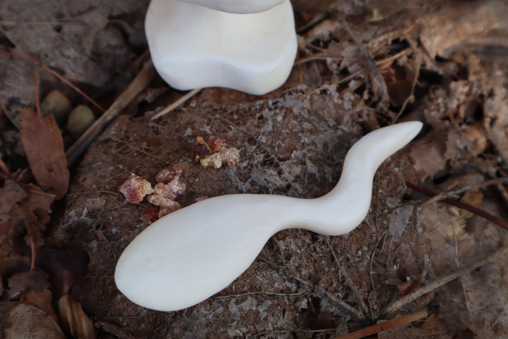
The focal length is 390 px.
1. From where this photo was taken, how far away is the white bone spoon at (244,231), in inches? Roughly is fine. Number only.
4
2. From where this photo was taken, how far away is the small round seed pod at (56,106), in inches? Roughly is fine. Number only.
6
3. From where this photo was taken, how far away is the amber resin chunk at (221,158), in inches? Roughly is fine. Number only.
5
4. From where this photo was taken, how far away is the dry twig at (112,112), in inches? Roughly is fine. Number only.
6
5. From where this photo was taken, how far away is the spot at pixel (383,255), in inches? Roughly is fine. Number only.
5
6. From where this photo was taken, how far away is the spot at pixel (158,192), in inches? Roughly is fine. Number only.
5
